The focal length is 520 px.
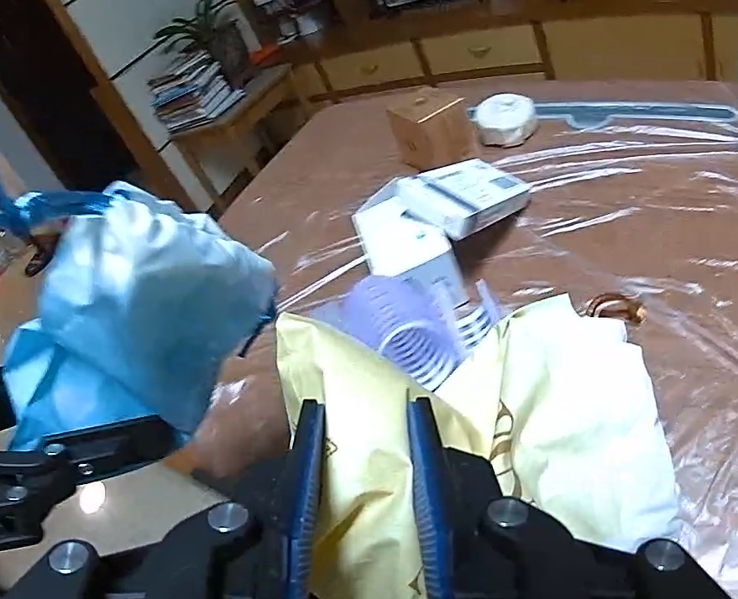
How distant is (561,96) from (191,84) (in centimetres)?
167.4

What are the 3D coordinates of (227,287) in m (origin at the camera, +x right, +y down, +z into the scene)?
(-0.048, -0.004, 0.171)

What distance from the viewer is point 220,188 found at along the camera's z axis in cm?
222.6

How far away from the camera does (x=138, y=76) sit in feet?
5.89

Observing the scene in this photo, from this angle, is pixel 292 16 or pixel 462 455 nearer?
pixel 462 455

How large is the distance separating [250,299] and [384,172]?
1.014ft

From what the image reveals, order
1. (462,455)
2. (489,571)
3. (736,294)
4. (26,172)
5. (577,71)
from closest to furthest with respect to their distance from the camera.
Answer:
(489,571) → (462,455) → (736,294) → (577,71) → (26,172)

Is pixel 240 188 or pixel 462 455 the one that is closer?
pixel 462 455

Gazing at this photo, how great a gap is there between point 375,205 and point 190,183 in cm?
198.8

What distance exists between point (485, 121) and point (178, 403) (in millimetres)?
351

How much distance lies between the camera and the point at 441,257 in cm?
29.1

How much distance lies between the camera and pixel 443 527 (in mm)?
79

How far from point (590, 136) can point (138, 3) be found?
204.7 centimetres

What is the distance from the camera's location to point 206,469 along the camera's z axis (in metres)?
0.30

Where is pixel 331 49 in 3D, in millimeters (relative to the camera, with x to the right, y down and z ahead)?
(-160, -1056, 1997)

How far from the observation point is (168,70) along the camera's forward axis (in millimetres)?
1818

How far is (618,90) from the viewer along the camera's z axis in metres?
0.42

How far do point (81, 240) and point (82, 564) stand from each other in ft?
0.32

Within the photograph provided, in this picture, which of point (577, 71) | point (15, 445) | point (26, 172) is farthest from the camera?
point (26, 172)

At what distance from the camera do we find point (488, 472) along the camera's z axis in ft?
0.31

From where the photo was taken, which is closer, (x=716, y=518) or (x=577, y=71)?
(x=716, y=518)

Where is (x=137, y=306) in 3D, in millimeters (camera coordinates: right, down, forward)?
(-70, 2, 145)

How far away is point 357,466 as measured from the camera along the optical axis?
103 mm
